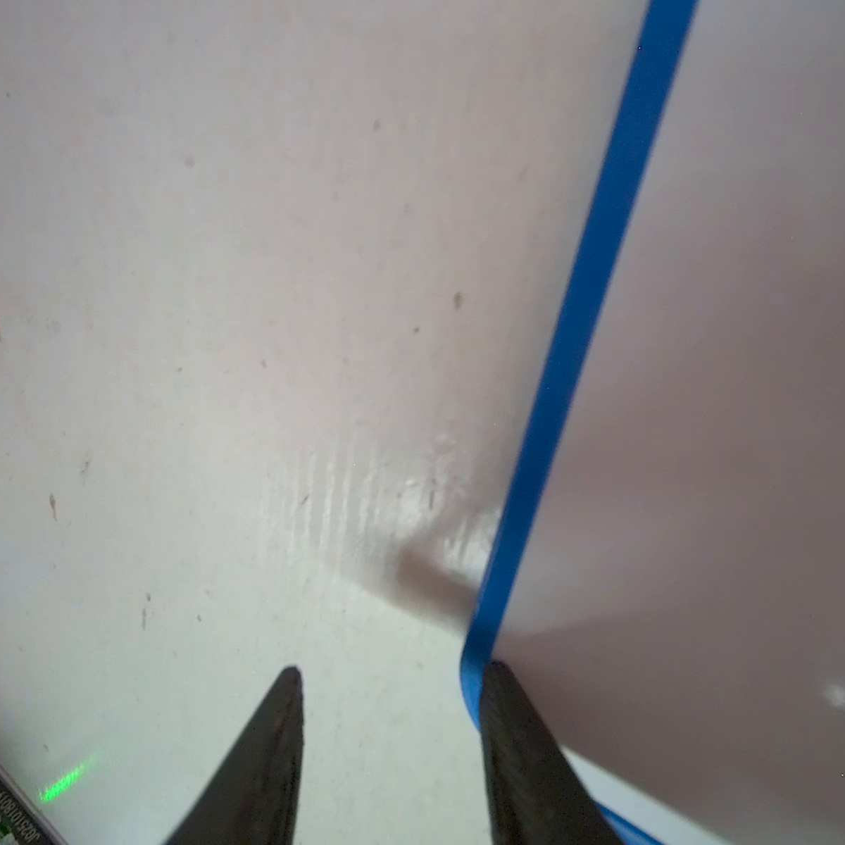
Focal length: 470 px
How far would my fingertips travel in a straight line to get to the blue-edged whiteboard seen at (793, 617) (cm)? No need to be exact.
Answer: 7 cm
